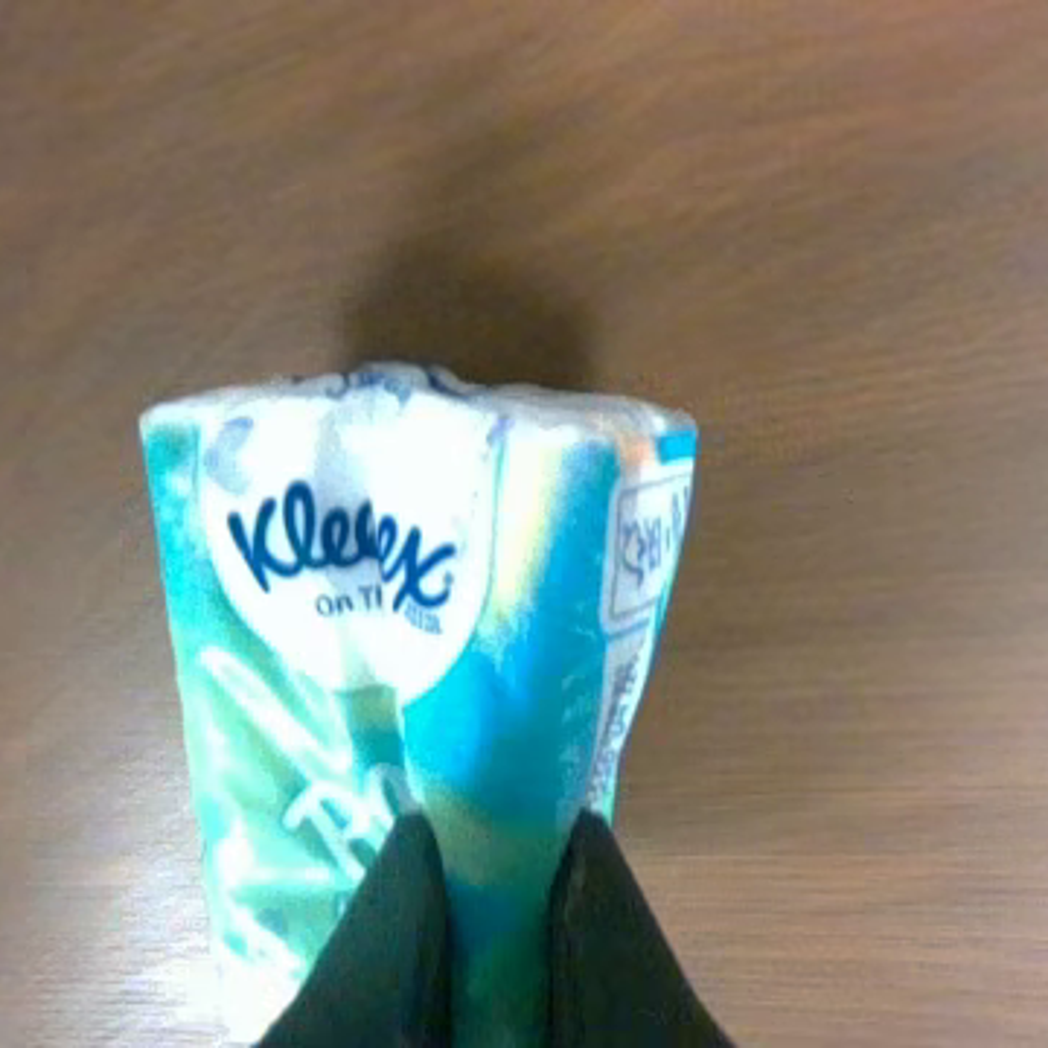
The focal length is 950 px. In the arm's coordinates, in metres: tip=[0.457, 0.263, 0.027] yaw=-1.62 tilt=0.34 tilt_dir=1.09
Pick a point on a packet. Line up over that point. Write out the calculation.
Packet: pixel (423, 525)
Where the gripper would land: (557, 724)
Gap right in the picture ~ -0.003 m
Gap up in the picture ~ 0.037 m
Picture right, in the arm's axes = (cos(yaw), sin(yaw)) = (cos(-1.62), sin(-1.62)) = (-0.049, -0.999)
Picture up, in the arm's axes = (-sin(yaw), cos(yaw)) = (0.999, -0.049)
Move = gap right * picture right + gap up * picture up = -0.003 * (-0.049, -0.999) + 0.037 * (0.999, -0.049) = (0.037, 0.001) m
New position = tip + move = (0.457, 0.263) + (0.037, 0.001) = (0.494, 0.264) m
Length of the move = sqrt(0.037**2 + 0.001**2) = 0.037 m
Lined up to begin with (within 0.02 m)? 0.037 >= 0.02, so no
